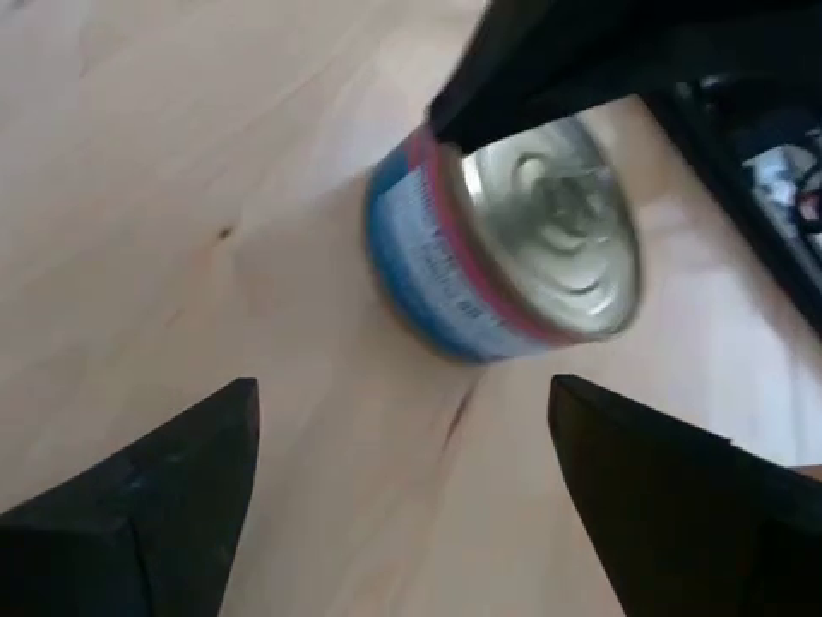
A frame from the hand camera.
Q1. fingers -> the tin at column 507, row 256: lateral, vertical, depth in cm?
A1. right 2.8 cm, up 1.9 cm and forward 3.8 cm

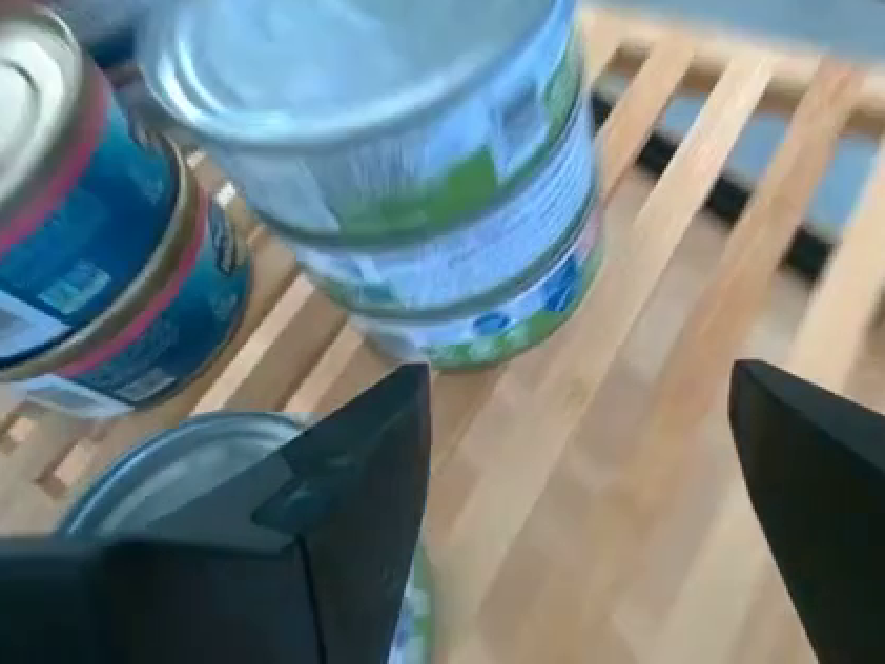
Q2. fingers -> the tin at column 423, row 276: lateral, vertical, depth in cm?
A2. left 3.1 cm, up 0.6 cm and forward 4.2 cm

